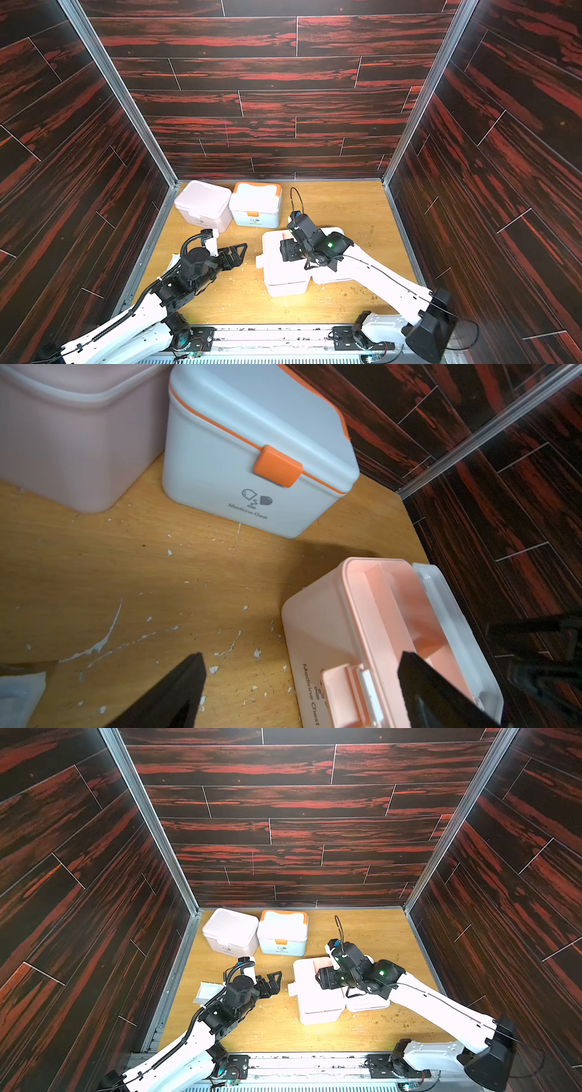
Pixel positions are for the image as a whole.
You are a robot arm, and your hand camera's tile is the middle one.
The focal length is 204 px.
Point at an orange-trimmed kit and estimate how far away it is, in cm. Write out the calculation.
Location: (252, 458)
Edges: (166, 442), (355, 456)
Span in the image = √((355 - 166)² + (456 - 442)²) = 190 px
Real span ≈ 21.3 cm
Distance = focal length × real span / span in the image = 204 × 21.3 / 190 = 22.9 cm
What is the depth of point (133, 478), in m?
0.234
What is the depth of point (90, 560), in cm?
19.2
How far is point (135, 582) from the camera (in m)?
0.206
